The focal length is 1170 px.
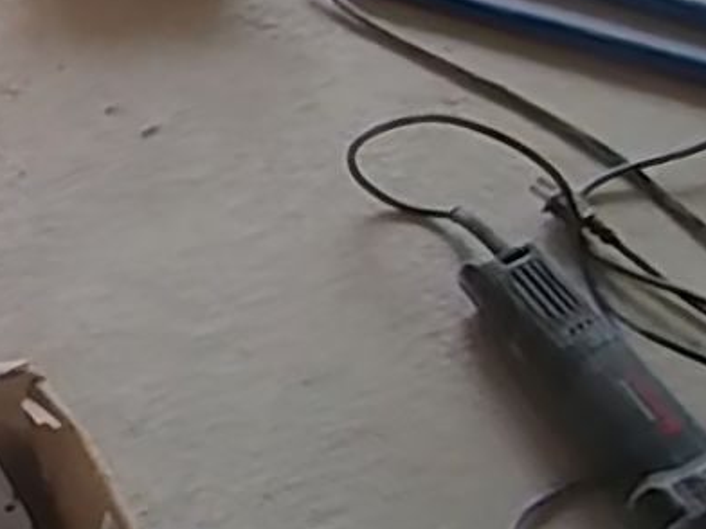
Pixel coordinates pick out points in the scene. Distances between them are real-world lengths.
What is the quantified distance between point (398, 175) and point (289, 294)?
14.7cm

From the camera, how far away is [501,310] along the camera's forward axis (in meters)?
0.757

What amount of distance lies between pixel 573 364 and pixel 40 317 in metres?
0.342

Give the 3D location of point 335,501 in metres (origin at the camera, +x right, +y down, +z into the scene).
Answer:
(-0.011, 0.144, 0.712)

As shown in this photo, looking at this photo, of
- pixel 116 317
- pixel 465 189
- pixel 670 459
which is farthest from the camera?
pixel 465 189

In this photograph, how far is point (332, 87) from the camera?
2.944ft

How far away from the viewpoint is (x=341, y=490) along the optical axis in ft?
2.351

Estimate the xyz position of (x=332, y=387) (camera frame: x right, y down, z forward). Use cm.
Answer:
(-1.4, 7.9, 74.8)

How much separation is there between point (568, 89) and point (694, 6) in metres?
0.131

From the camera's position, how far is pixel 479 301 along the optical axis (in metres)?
0.775

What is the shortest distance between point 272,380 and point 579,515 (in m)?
0.201

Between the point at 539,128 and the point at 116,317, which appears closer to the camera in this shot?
the point at 116,317

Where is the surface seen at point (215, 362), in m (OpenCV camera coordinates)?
(-0.089, 0.064, 0.753)

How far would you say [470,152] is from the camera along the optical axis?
86.3 centimetres

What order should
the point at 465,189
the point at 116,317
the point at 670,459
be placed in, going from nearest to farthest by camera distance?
1. the point at 670,459
2. the point at 116,317
3. the point at 465,189

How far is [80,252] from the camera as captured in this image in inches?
31.49

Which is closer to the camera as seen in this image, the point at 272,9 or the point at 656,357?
the point at 656,357

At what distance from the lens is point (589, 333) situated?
740 mm

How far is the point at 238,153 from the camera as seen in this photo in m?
0.854

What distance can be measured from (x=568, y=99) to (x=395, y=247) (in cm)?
19.2

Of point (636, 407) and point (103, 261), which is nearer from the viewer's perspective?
point (636, 407)

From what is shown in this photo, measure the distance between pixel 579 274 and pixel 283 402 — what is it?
0.231m

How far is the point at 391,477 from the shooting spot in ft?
2.371
